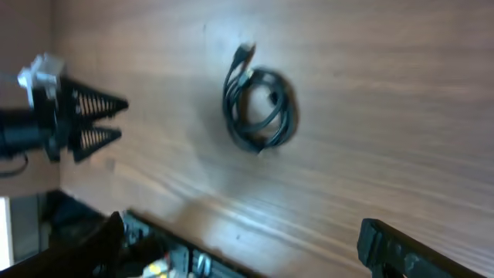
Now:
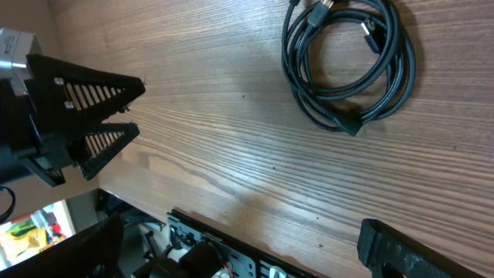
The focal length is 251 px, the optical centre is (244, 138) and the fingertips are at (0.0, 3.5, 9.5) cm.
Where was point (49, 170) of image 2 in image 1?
[53, 149]
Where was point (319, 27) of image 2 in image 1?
[243, 87]
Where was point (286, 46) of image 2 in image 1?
[225, 94]
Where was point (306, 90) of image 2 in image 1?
[234, 122]
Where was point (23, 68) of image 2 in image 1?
[51, 81]
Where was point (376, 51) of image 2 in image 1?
[272, 105]
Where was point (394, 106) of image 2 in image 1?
[282, 140]
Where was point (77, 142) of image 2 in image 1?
[76, 134]
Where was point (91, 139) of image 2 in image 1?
[85, 134]
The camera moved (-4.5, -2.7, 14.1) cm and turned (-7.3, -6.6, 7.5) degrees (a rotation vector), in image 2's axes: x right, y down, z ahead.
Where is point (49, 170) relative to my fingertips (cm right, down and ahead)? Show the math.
Same point in image 1: (53, 149)
Lens distortion: small
Corrected for the turn = (53, 149) rotated by (7.3, 6.6, -7.5) degrees = (96, 139)
Shift in x = 96 - 49 = 47 px
Pixels from centre = 96 - 244 = -148 px
Depth = (focal length * move right - pixels from centre * move ahead) / shift = (251 * (-4.5) - (-148) * 14.1) / 47 = (-1129.5 - (-2086.8)) / 47 = 957.3 / 47 = 20.4 cm
Right of the camera: about -16.0 cm
Down from the camera: about 2.6 cm
Offset = (right, down, depth) - fingertips = (-16.0, 2.6, 20.4) - (0.0, 3.5, 9.5) = (-16.0, -0.9, 10.9) cm
Between the fingers? no
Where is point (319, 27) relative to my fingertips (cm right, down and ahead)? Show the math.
Same point in image 1: (243, 87)
Lens distortion: small
Corrected for the turn = (243, 87) rotated by (7.3, 6.6, -7.5) degrees = (263, 51)
Shift in x = 263 - 319 = -56 px
Pixels from centre = 263 - 244 = 19 px
Depth = (focal length * move right - pixels from centre * move ahead) / shift = (251 * (-4.5) - 19 * 14.1) / (-56) = (-1129.5 - 267.9) / (-56) = -1397.4 / (-56) = 25.0 cm
Right of the camera = (x - centre x) * depth / focal length = (319 - 244) * 25.0 / 251 = 7.5 cm
Down from the camera = (y - centre y) * depth / focal length = (27 - 138) * 25.0 / 251 = -11.1 cm
Offset = (right, down, depth) - fingertips = (7.5, -11.1, 25.0) - (0.0, 3.5, 9.5) = (7.5, -14.6, 15.5) cm
Between the fingers? no
